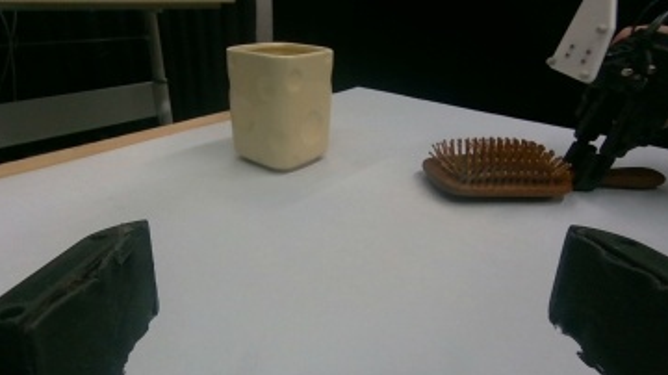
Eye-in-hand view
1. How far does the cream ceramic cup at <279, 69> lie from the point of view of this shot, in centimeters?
35 cm.
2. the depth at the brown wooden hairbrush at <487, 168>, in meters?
Roughly 0.36 m from the viewpoint.
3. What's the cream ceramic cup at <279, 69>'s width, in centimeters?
Probably around 10 cm.
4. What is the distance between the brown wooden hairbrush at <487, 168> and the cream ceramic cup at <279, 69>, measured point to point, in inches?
It's about 8 in.
